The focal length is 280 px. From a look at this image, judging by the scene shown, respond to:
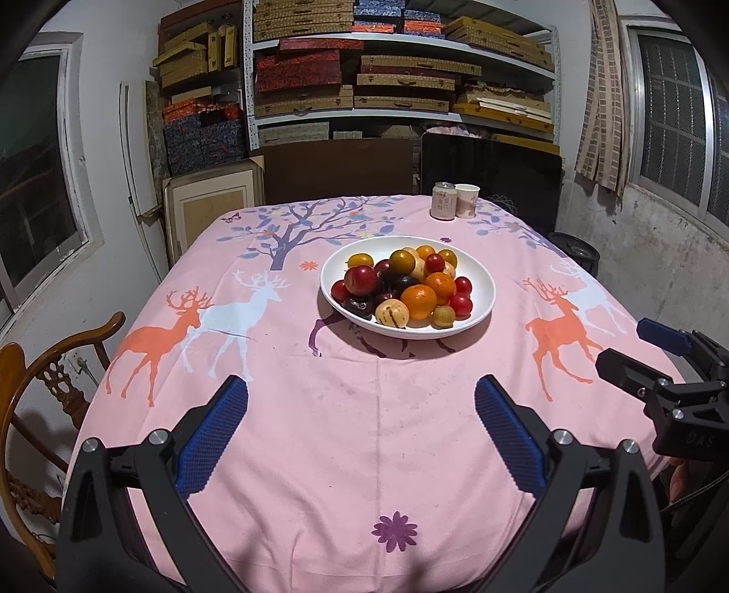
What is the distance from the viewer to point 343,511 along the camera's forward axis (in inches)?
6.80

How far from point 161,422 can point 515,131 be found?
1.95 meters

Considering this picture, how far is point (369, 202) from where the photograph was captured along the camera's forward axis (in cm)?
77.1

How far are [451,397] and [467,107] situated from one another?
1572mm

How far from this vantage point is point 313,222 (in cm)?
67.2

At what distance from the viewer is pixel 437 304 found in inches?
14.52

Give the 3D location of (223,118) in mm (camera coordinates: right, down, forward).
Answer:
(-842, -1119, 1304)

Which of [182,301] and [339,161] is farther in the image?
[339,161]

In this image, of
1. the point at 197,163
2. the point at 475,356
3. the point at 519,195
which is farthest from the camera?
the point at 519,195

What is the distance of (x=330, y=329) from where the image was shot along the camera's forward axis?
356mm

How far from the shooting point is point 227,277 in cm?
44.5

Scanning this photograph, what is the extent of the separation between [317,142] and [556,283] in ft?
4.41

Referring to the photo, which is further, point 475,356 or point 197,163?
point 197,163

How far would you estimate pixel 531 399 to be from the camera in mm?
250

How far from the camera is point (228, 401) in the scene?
0.09 m

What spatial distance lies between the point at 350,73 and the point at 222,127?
78.9 cm

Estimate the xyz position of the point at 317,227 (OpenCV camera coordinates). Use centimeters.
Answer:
(-10.2, -17.4, 64.8)

